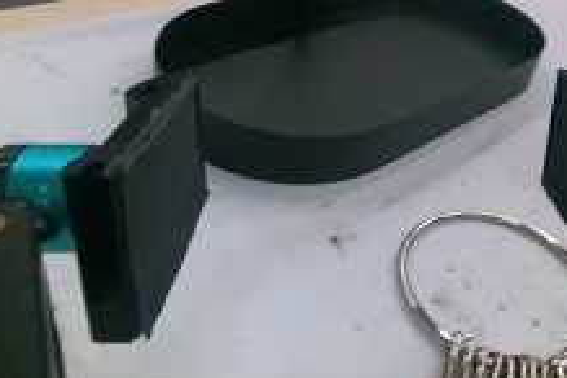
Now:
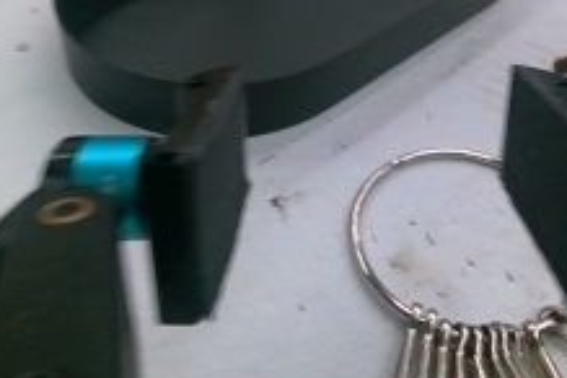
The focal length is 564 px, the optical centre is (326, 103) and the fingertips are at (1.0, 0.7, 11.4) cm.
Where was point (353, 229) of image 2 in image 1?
[401, 268]
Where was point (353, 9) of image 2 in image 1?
[395, 88]
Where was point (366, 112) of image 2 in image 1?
[409, 175]
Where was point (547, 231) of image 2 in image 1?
out of view
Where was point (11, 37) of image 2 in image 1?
[106, 82]
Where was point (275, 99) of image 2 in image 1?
[330, 155]
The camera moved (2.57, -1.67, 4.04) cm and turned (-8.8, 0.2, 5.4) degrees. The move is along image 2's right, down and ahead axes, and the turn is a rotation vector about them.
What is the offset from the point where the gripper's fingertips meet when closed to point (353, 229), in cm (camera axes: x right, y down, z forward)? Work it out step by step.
Same point in image 1: (401, 268)
Lens distortion: small
Corrected for the turn = (401, 268) rotated by (8.8, -0.2, -5.4) degrees = (407, 170)
Disparity in y = 170 − 229 = -59 px
Pixels from centre = 170 − 103 = 67 px
Depth = (focal length × move down − pixels from centre × move ahead) / disparity = (564 × (-1.67) − 67 × 4.04) / (-59) = (-941.88 − 270.68) / (-59) = -1212.56 / (-59) = 20.6 cm
Right of the camera = (x − centre x) × depth / focal length = (353 − 326) × 20.6 / 564 = 1.0 cm
Down from the camera = (y − centre y) × depth / focal length = (229 − 103) × 20.6 / 564 = 4.6 cm
Offset = (right, down, depth) − fingertips = (1.0, 4.6, 20.6) − (1.0, 0.7, 11.4) = (0.0, 3.9, 9.2) cm
Would the fingertips close on that exact spot? no
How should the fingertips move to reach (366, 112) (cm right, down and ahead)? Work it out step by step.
Same point in image 1: (409, 175)
Lens distortion: small
Corrected for the turn = (409, 175) rotated by (8.8, -0.2, -5.4) degrees = (409, 80)
Disparity in x = 409 − 366 = 43 px
Pixels from centre = 409 − 326 = 83 px
Depth = (focal length × move right − pixels from centre × move ahead) / disparity = (564 × 2.57 − 83 × 4.04) / 43 = (1449.48 − 335.32) / 43 = 1114.16 / 43 = 25.9 cm
Right of the camera = (x − centre x) × depth / focal length = (366 − 326) × 25.9 / 564 = 1.8 cm
Down from the camera = (y − centre y) × depth / focal length = (112 − 103) × 25.9 / 564 = 0.4 cm
Offset = (right, down, depth) − fingertips = (1.8, 0.4, 25.9) − (1.0, 0.7, 11.4) = (0.8, -0.3, 14.5) cm
Would the fingertips close on that exact spot? no
